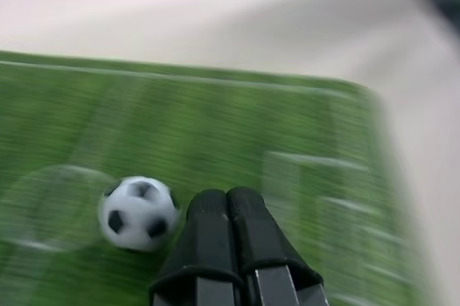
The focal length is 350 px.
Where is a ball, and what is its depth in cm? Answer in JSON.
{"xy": [138, 214], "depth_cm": 9.9}
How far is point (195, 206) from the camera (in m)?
0.085
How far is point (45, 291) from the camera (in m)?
0.102
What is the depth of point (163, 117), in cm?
15.3
